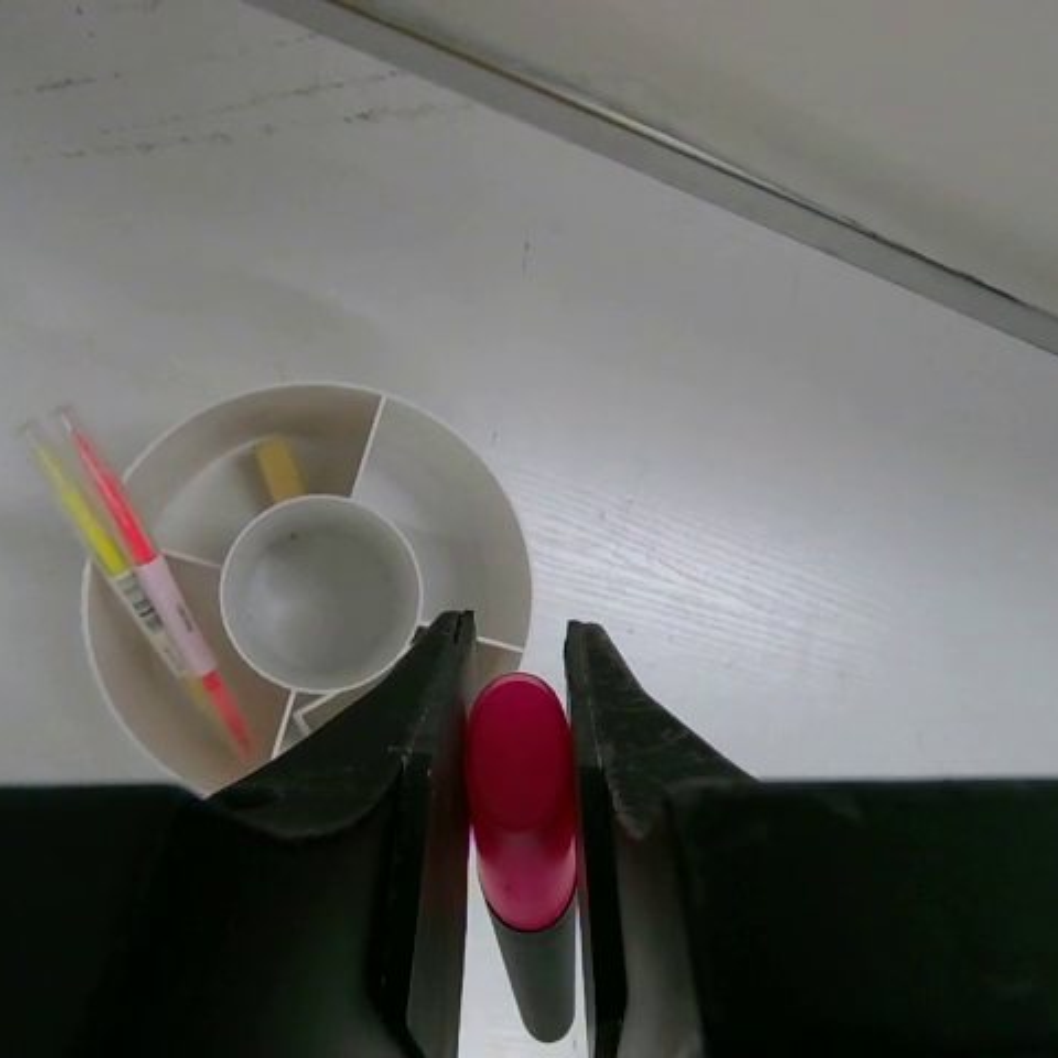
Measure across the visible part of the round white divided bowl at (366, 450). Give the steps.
Physical span: about 14.6 cm
Edge pixels: (86, 648), (500, 484)
Apparent span = sqrt((500 - 86)^2 + (648 - 484)^2) = 445 px
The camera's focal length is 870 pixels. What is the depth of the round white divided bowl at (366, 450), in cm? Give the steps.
Depth = focal length * physical span / apparent span = 870 * 14.6 / 445 = 28.5 cm
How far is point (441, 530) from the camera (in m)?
0.330
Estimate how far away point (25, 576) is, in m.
0.350
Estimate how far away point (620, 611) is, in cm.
41.9
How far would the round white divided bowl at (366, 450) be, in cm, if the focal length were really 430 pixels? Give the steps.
Depth = focal length * physical span / apparent span = 430 * 14.6 / 445 = 14.1 cm
